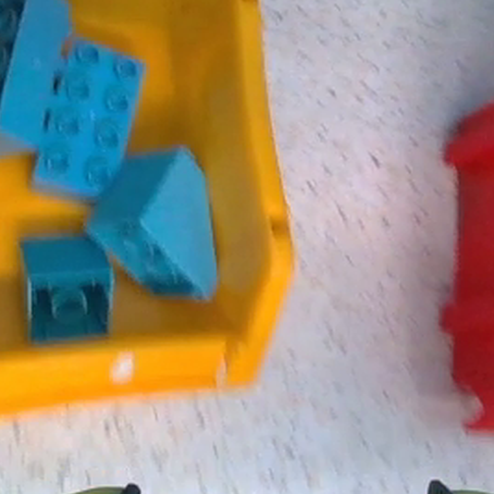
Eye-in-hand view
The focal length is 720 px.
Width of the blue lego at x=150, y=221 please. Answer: 46 millimeters.
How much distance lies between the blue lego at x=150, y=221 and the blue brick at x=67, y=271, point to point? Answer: 36 millimeters.
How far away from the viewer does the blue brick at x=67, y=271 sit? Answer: 268 millimeters.
